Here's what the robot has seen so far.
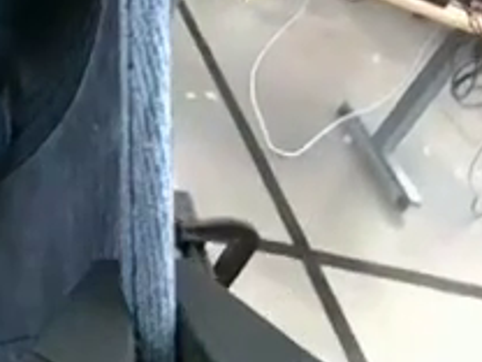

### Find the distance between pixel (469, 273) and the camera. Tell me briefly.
9.9 feet or so.

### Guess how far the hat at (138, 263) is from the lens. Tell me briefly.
About 0.3 feet from the camera.

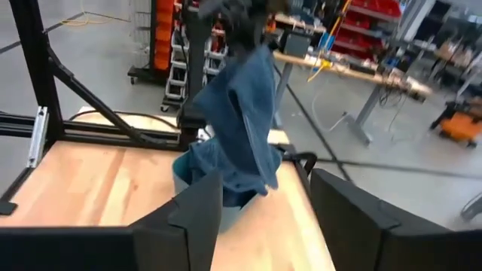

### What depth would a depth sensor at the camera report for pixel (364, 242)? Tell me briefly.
Depth: 0.2 feet.

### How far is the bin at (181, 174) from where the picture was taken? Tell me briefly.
Approximately 1.9 feet.

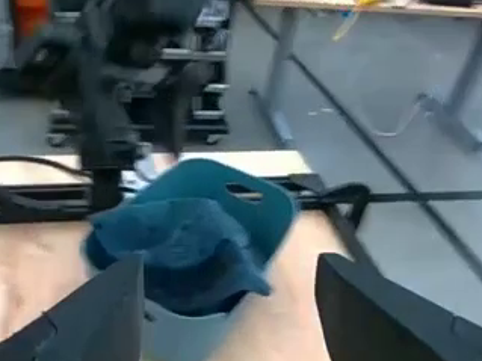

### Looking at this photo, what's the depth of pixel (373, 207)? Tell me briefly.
7.6 feet, roughly.

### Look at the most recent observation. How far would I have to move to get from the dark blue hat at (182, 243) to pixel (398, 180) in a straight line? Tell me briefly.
Around 7.1 feet.

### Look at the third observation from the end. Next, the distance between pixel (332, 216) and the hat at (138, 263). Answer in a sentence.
That's roughly 9.1 feet.

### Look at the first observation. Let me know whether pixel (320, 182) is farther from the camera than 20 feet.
No

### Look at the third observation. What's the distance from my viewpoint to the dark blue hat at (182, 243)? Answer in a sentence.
I'd say 1.9 feet.

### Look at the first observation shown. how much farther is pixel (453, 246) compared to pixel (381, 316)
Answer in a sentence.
The gap is 2.0 feet.

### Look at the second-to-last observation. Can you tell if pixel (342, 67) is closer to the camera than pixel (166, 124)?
No

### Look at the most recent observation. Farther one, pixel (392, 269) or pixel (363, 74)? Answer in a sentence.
The farther one is pixel (363, 74).

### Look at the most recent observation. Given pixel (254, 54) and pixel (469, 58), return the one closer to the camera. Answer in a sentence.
That's pixel (469, 58).

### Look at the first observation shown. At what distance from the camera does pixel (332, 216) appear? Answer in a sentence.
It's about 9.3 feet away.

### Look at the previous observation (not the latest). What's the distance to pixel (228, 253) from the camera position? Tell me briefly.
Somewhere near 1.8 feet.

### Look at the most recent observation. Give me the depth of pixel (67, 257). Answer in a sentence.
That's 2.2 feet.

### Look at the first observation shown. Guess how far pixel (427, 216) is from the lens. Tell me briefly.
Depth: 10.5 feet.

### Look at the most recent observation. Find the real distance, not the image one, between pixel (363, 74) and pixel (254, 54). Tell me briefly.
2.6 feet or so.

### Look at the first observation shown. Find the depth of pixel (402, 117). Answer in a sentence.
It's about 10.7 feet away.

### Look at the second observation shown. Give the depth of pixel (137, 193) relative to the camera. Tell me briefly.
About 2.0 feet from the camera.

